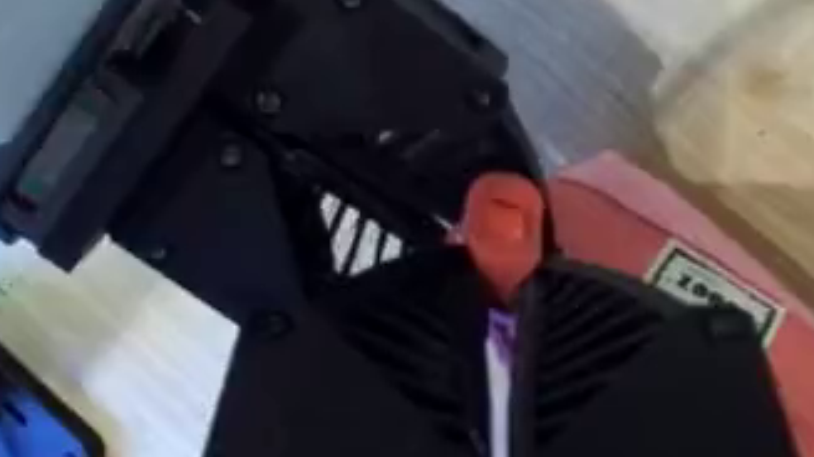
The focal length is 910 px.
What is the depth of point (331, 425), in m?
0.132
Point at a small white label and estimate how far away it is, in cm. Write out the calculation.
Pixel: (691, 274)
Edges: (656, 258), (778, 326)
Size in the image = √((778 − 656)² + (326 − 258)²) = 140 px
Physical size ≈ 3.5 cm
Depth = focal length × physical size / size in the image = 910 × 3.5 / 140 = 22.8 cm
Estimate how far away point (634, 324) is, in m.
0.159
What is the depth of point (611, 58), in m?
0.293
